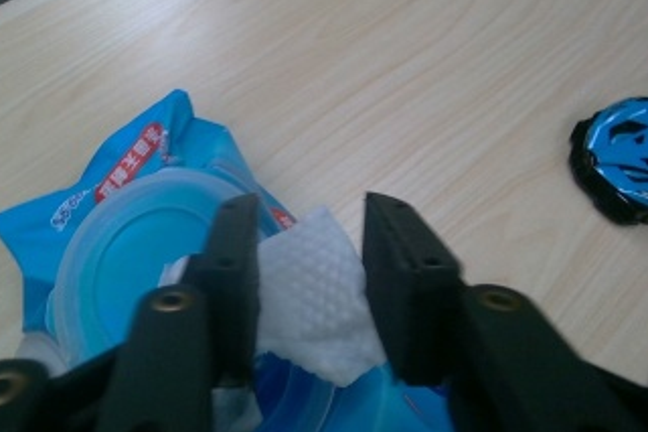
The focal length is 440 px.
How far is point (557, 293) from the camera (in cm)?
21.4
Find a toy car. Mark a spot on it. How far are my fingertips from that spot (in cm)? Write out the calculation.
Where the fingertips would meet: pixel (307, 232), depth ≈ 11.4 cm
Toy car: pixel (644, 157), depth ≈ 22.3 cm
Forward = object depth - fingertip depth = 22.3 - 11.4 = 10.9 cm
Right of the fingertips ≈ 18.2 cm
Down from the fingertips ≈ -3.1 cm
Total distance = sqrt(forward^2 + right^2 + down^2) = sqrt(10.9^2 + 18.2^2 + (-3.1)^2) = 21.4 cm
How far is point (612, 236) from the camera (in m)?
0.227
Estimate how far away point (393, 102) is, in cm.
26.9
